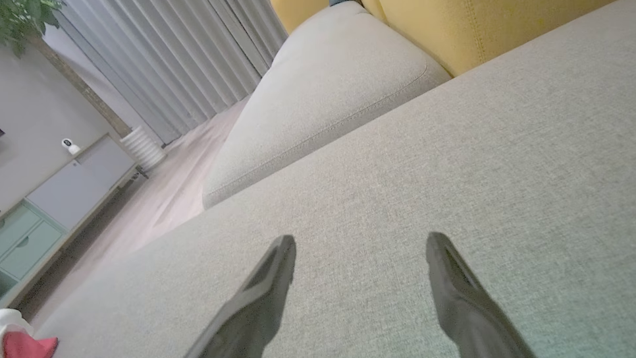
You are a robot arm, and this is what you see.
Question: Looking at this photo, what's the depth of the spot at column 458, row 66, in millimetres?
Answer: 556mm

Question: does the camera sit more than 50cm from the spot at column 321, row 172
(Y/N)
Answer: N

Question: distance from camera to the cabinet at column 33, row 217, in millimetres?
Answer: 2157mm

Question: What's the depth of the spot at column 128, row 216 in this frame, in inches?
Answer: 97.2in

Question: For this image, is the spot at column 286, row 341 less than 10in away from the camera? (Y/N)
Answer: Y

